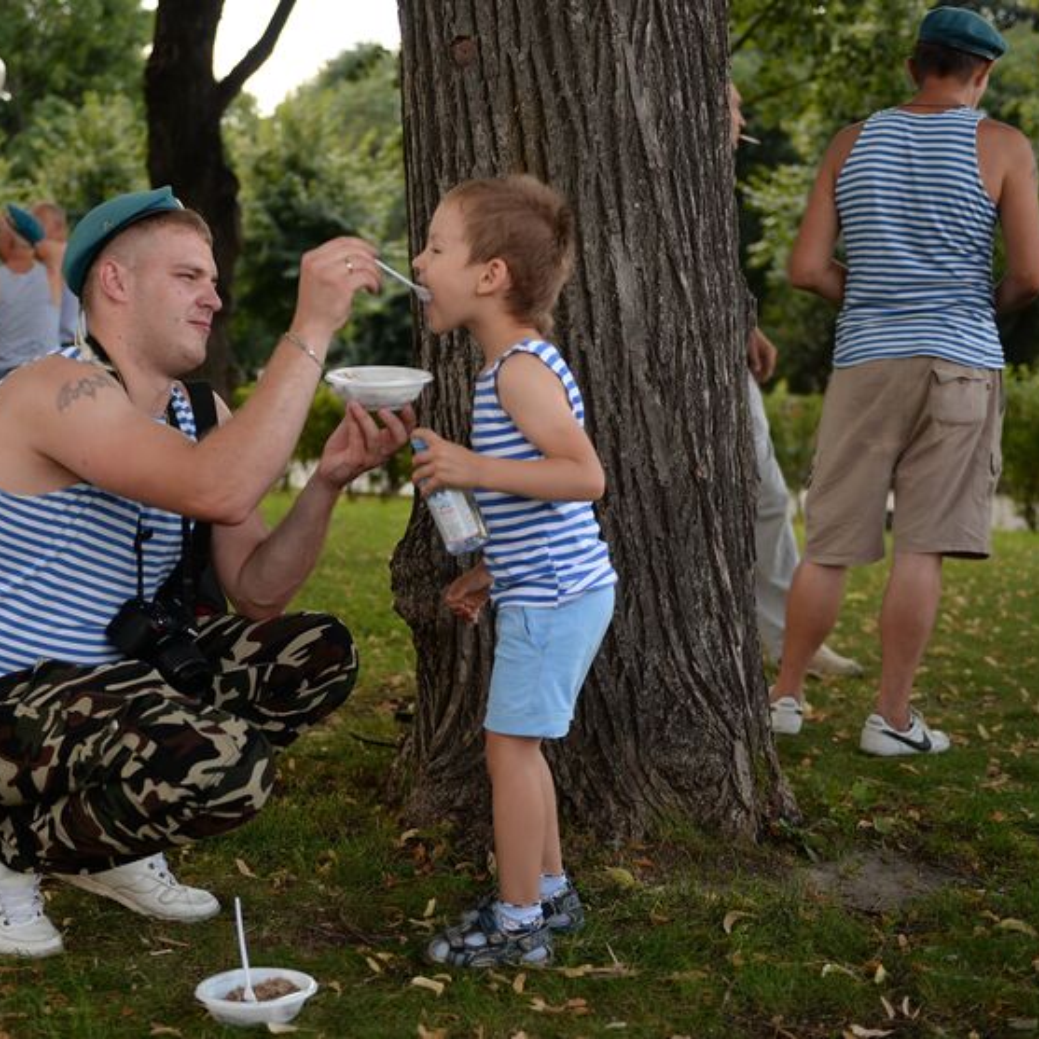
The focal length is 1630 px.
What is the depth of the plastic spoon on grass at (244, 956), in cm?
299.4
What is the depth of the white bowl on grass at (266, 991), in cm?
297.3
